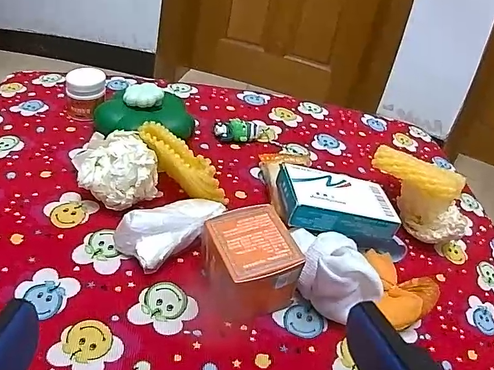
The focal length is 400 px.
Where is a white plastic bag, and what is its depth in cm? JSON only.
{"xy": [165, 228], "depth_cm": 24.8}
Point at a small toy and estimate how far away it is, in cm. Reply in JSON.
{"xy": [236, 132], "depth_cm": 37.9}
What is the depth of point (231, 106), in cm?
43.8
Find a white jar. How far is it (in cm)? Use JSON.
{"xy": [85, 92], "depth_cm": 36.5}
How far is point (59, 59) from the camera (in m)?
1.835
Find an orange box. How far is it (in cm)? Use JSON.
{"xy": [252, 263], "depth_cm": 21.0}
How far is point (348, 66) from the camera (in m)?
1.631
